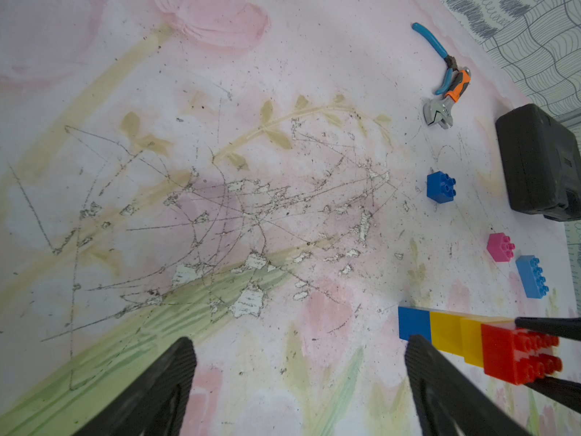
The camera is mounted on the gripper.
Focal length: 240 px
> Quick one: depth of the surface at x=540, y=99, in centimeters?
It's roughly 64.6 cm from the lens.
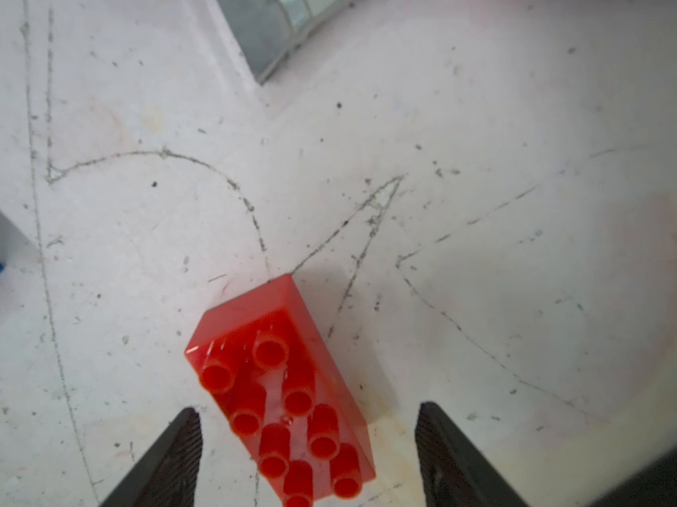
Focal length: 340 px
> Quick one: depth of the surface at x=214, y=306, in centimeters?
It's roughly 10.6 cm from the lens.
